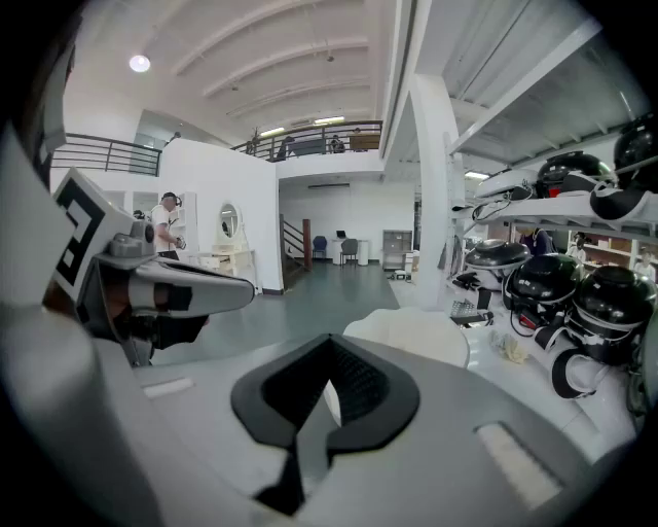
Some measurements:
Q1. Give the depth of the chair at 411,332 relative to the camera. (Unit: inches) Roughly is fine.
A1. The camera is 35 inches from the chair at 411,332.

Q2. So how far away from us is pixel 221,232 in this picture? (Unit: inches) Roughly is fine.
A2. Approximately 91 inches.

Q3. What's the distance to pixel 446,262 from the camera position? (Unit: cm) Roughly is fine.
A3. The depth is 88 centimetres.

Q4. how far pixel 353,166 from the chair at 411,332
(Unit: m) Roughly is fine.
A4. It's about 3.29 metres.

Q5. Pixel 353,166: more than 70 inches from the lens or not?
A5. yep

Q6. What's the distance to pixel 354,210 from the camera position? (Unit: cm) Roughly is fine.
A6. Around 431 centimetres.

